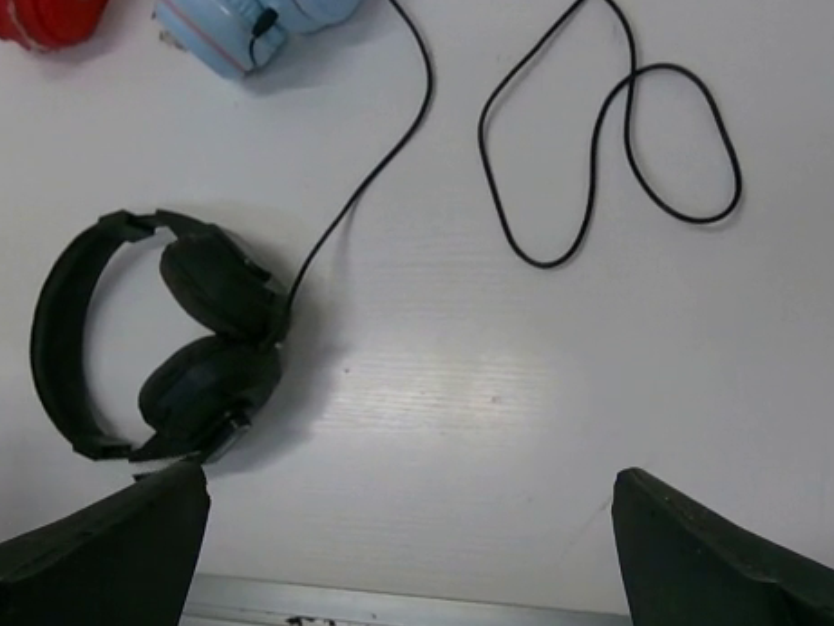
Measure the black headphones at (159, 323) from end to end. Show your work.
Physical size ≈ 16.1 cm
Edge pixels: (159, 210), (159, 458)
Size in the image = 458 − 210 = 248 px
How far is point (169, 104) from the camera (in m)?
0.52
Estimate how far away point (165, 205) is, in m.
0.51
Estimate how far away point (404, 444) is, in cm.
43.6
